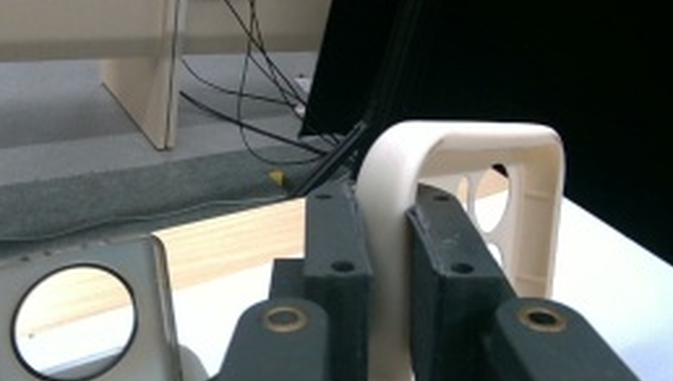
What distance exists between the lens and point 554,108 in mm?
1268

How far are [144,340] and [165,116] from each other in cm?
161.2

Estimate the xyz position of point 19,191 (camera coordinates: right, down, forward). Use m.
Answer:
(-0.857, 0.003, 1.514)

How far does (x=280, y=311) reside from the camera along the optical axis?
74 millimetres

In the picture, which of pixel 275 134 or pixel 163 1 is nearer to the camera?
pixel 163 1

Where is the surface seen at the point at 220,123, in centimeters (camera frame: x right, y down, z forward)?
(-42.5, -24.4, 206.9)

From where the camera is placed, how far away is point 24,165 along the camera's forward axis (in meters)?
1.611

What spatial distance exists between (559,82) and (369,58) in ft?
1.802

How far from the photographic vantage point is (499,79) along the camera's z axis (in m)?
1.362

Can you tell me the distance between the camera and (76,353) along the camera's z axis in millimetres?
363

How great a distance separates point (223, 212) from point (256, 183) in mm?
201

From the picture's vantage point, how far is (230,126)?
2073 millimetres

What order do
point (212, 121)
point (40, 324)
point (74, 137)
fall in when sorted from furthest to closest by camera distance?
point (212, 121) > point (74, 137) > point (40, 324)

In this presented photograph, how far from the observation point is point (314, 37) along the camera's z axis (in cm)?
191.6

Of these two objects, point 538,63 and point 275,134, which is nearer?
point 538,63

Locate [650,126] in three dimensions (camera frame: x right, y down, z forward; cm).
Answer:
(61.7, -12.6, 111.3)

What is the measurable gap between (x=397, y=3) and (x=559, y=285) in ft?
3.707

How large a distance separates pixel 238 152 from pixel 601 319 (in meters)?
1.551

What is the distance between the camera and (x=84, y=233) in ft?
4.703

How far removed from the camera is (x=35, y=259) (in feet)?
0.744

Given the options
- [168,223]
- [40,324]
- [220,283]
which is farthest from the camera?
[168,223]

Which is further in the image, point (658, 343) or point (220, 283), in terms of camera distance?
point (658, 343)

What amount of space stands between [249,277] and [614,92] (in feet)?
3.219
